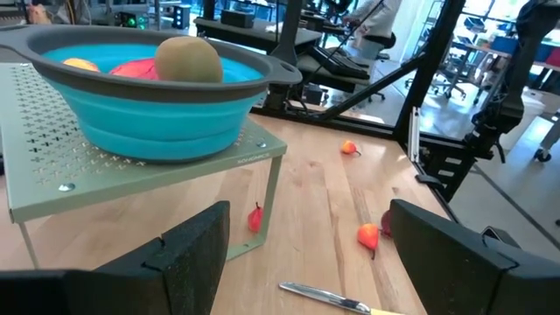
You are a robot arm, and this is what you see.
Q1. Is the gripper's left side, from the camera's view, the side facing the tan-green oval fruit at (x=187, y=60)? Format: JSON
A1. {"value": "yes"}

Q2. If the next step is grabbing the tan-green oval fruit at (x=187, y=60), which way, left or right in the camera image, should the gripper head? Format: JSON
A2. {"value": "left"}

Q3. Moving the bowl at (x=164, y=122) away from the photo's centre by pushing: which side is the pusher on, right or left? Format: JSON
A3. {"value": "right"}

